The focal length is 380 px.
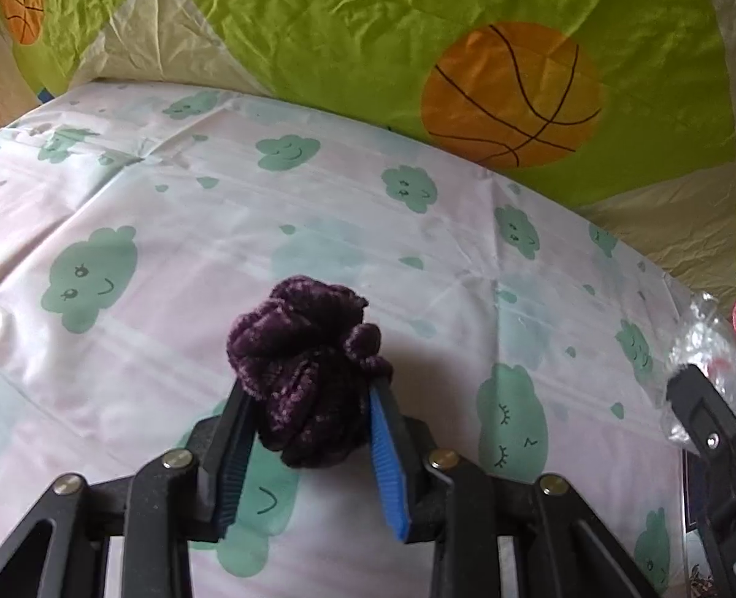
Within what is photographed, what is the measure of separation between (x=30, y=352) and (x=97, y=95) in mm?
321

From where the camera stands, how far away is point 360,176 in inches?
10.44

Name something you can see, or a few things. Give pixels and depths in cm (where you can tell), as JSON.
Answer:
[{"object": "cloud-print sheet", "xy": [88, 219], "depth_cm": 16.4}, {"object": "dark purple velvet scrunchie", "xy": [306, 360], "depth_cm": 10.7}, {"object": "bag", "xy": [708, 348]}]

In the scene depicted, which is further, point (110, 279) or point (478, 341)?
point (478, 341)

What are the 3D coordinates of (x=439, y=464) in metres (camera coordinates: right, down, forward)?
(0.017, 0.036, 0.077)

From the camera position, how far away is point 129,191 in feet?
0.616

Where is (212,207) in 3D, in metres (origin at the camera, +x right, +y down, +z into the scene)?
(-0.088, -0.053, 0.197)

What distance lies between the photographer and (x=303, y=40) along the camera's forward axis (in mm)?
249

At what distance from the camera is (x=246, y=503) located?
10.7 cm

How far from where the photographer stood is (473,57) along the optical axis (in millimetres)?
236

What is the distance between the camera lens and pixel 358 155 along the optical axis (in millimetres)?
287

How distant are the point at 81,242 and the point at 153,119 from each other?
0.167 meters

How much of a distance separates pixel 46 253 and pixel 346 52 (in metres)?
0.256

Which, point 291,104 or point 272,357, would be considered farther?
point 291,104

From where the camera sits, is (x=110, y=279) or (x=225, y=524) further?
(x=110, y=279)

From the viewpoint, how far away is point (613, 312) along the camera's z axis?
25.2 centimetres

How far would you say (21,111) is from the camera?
1.109 ft

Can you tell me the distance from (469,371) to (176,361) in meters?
0.129
